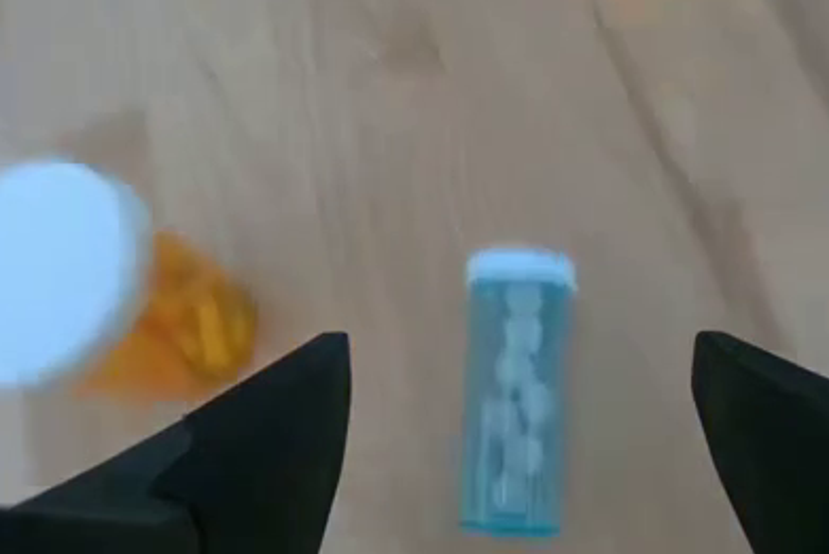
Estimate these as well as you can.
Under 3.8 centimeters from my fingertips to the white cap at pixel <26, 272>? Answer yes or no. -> no
